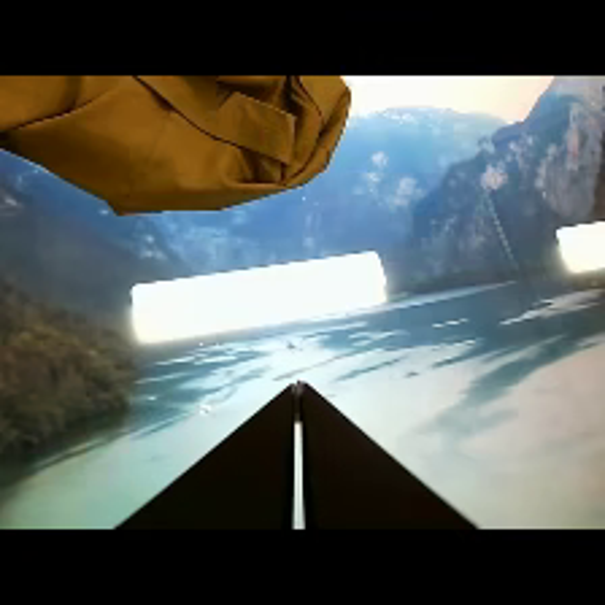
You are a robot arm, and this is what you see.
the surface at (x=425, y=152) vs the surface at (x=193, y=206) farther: The surface at (x=425, y=152)
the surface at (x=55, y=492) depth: 474 millimetres
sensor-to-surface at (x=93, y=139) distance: 526 millimetres
